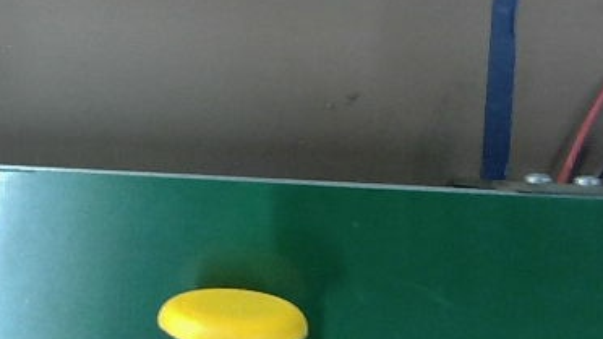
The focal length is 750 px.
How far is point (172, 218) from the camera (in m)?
0.222
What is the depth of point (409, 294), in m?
0.218
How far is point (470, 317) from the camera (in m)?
0.217
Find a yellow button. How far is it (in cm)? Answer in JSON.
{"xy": [234, 326], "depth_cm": 20.3}
